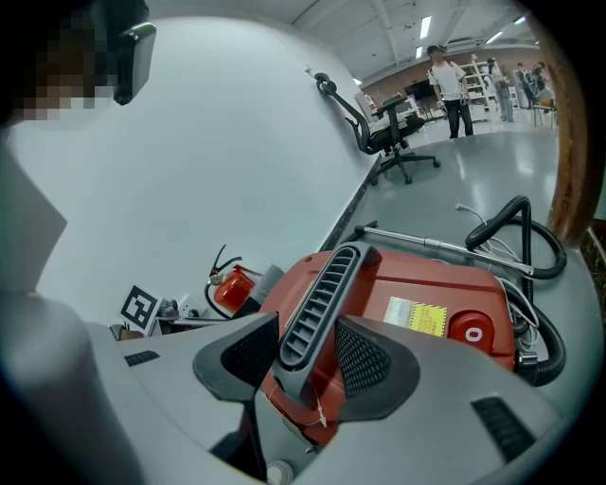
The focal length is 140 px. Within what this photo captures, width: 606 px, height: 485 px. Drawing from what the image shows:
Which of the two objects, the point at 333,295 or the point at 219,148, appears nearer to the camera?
the point at 333,295

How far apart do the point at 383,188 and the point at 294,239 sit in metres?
0.97

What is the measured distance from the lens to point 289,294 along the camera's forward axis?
0.17m

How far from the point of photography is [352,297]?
12.5 cm

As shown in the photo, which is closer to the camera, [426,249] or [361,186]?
[426,249]

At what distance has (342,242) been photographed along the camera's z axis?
0.83 m

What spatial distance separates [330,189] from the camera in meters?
0.92

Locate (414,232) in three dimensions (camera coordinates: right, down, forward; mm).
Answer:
(552, -54, 627)

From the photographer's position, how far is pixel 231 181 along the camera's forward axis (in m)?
0.50

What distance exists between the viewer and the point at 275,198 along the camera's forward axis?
0.64 metres

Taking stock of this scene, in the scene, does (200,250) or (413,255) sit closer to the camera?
(200,250)

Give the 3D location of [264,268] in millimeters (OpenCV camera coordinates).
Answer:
(-174, 108, 595)

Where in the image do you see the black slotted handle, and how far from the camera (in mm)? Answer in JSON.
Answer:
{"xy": [318, 294], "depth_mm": 102}

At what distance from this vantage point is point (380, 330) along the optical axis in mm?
73

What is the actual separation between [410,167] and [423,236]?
102.8cm

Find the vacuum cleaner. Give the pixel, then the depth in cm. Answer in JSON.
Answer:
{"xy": [426, 284], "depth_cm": 9.3}

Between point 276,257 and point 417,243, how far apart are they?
0.61m

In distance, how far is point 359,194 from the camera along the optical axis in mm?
1170

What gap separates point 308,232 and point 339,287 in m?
0.68
